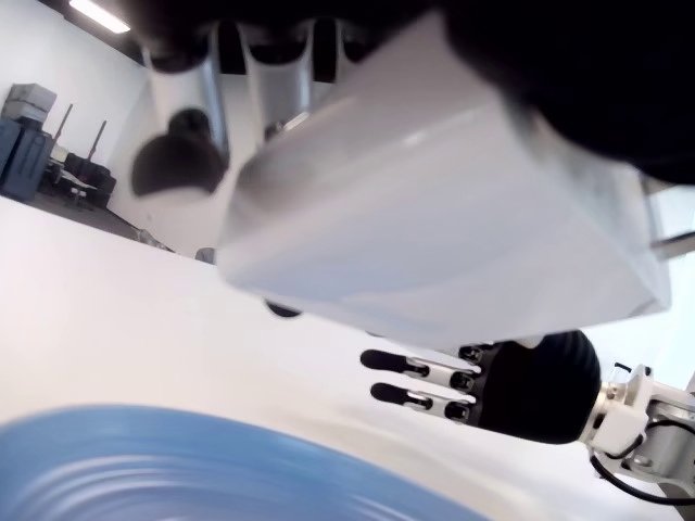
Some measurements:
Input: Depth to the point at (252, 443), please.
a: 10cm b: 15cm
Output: b
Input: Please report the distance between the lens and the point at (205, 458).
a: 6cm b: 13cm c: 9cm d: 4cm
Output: b
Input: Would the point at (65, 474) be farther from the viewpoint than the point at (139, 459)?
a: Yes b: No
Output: b
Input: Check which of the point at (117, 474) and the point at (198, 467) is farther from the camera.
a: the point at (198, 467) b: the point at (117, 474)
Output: a
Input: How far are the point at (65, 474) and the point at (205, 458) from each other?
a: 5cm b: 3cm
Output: a
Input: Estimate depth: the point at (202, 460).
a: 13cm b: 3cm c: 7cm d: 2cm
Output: a
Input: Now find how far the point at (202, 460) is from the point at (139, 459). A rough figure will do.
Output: 2cm
